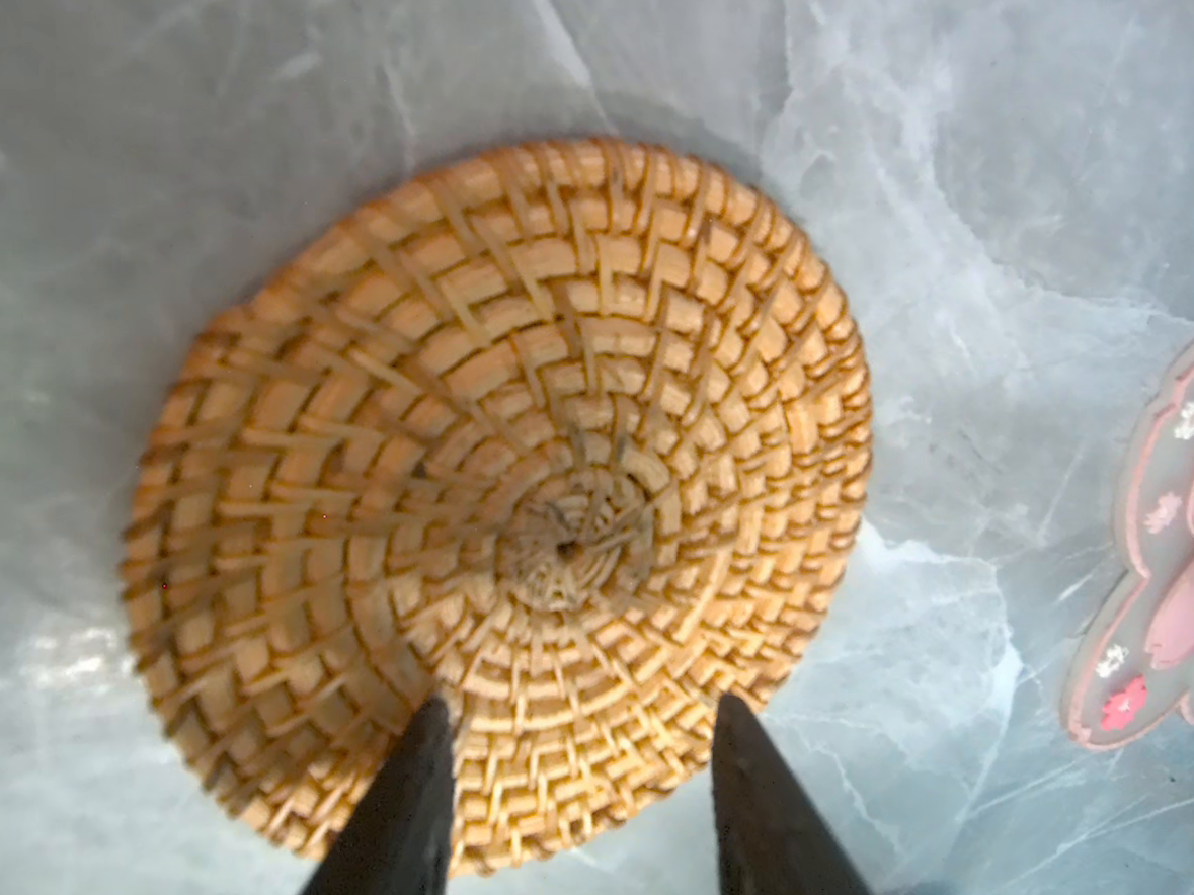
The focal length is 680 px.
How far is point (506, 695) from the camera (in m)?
0.098
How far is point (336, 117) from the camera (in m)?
0.075
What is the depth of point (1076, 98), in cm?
11.7
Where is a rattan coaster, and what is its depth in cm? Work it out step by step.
Location: (508, 455)
Edge pixels: (179, 747), (826, 269)
Apparent size = √((826 - 179)² + (747 - 269)²) = 804 px
True size ≈ 10.3 cm
Distance from the camera = focal length × true size / apparent size = 680 × 10.3 / 804 = 8.7 cm
